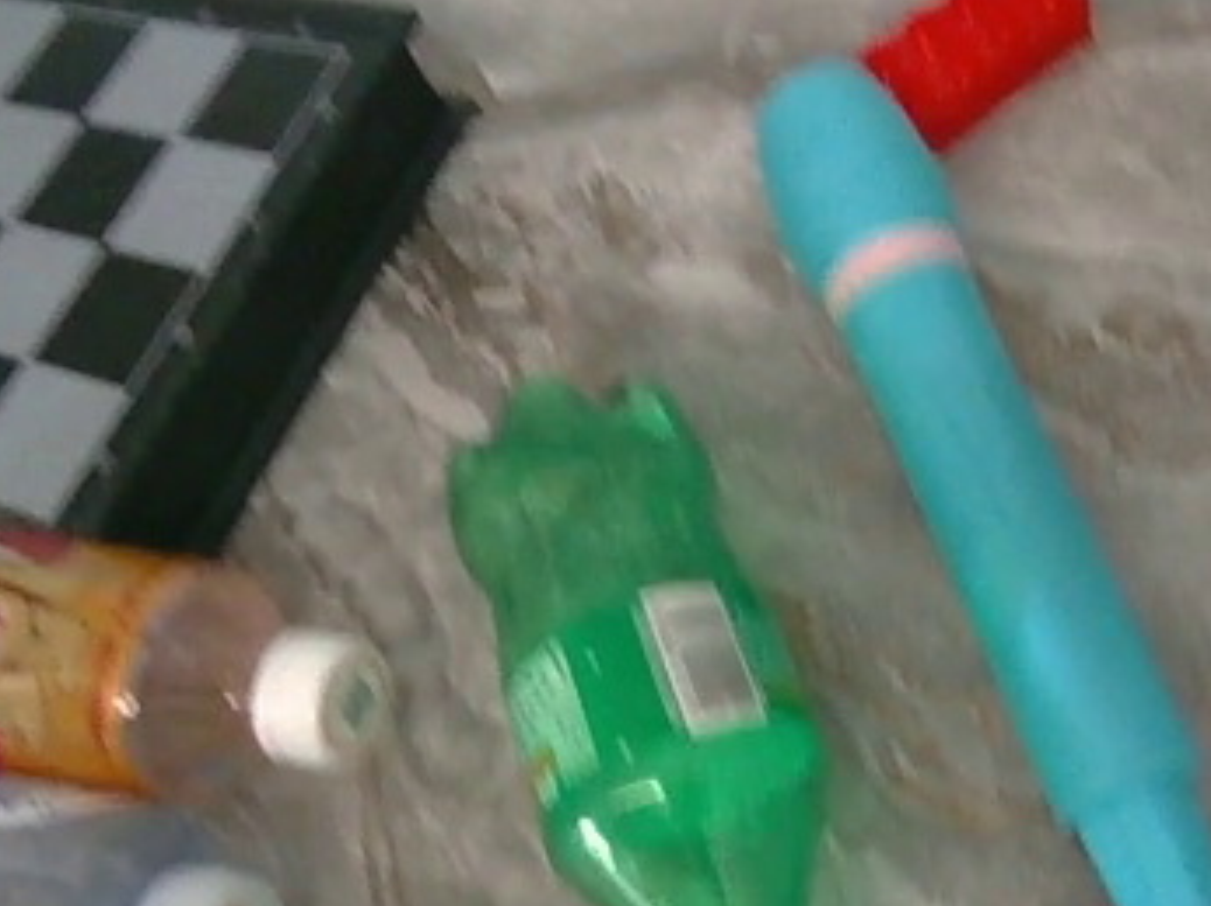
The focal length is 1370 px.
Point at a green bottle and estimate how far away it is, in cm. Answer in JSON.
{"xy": [663, 725], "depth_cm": 26.1}
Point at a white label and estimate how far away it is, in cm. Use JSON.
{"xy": [694, 627], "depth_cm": 27.4}
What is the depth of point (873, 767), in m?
0.310
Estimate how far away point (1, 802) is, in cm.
30.5
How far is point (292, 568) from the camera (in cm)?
37.4
